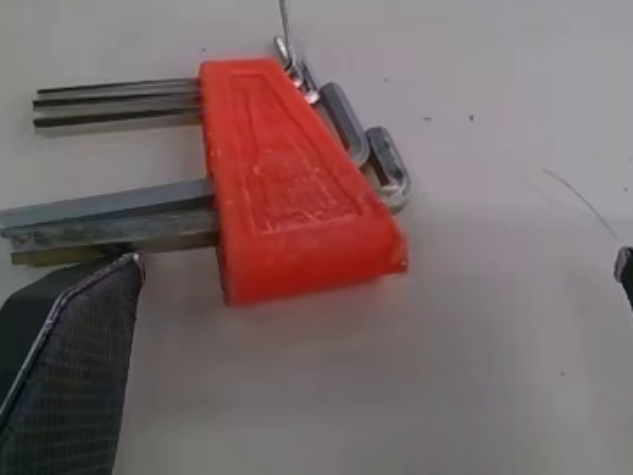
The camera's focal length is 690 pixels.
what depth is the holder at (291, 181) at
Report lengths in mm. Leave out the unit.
106

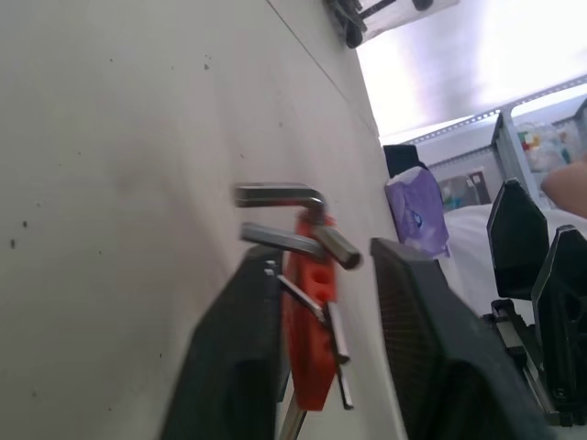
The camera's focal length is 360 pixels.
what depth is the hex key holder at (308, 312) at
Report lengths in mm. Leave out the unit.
87

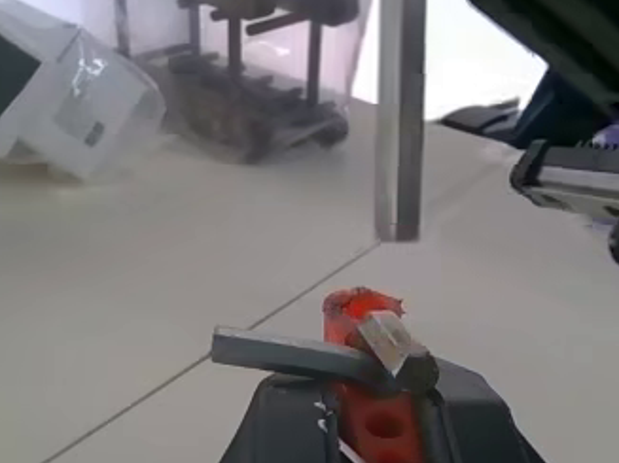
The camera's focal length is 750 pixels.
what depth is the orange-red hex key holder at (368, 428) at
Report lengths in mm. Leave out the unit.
79

